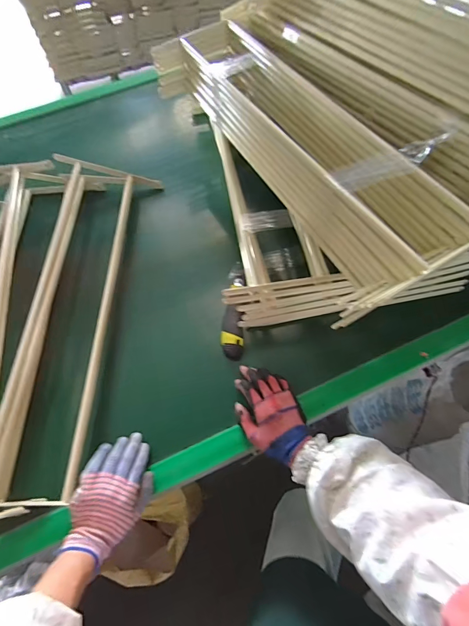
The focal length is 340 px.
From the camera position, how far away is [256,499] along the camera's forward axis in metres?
1.208

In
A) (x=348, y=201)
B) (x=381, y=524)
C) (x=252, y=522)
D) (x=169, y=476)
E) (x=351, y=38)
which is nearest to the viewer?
(x=381, y=524)

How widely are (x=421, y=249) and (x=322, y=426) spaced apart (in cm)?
99.2

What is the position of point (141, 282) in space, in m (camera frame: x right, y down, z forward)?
(-0.208, -0.068, 0.767)

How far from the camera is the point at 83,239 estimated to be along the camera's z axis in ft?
2.704

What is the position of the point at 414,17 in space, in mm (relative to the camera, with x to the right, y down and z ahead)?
(317, -520, 604)

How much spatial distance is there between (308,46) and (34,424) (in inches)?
37.16

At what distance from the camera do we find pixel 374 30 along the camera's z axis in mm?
657

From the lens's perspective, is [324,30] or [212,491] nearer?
[324,30]

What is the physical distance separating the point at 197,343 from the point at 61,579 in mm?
461

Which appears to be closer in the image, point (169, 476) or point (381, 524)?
point (381, 524)

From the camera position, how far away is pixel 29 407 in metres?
0.602

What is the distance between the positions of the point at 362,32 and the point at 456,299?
3.328ft

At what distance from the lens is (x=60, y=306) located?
2.360 ft

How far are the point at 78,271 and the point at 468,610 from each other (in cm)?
81.6

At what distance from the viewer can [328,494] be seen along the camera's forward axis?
45.9 cm

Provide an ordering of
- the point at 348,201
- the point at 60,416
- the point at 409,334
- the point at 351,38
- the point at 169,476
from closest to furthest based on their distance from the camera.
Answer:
the point at 348,201 < the point at 169,476 < the point at 60,416 < the point at 351,38 < the point at 409,334

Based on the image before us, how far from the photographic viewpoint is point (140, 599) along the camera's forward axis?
3.758 ft

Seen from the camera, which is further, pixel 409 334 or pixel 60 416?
pixel 409 334

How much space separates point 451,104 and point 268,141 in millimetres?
339

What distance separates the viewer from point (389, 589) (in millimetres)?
357

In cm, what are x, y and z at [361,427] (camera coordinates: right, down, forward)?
(45.8, 41.0, 123.3)

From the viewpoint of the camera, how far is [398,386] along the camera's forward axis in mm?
1103
